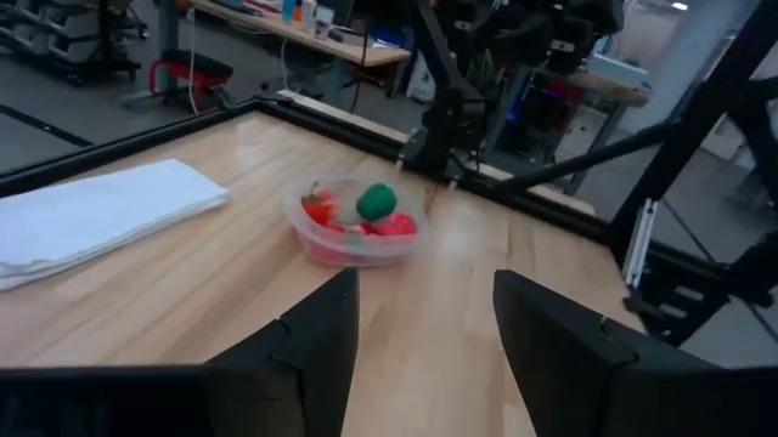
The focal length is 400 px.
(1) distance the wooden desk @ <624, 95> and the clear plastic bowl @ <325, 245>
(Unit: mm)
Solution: 2209 mm.
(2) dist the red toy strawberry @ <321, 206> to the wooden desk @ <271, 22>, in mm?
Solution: 1849 mm.
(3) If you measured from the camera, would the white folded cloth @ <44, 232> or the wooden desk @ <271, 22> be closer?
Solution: The white folded cloth.
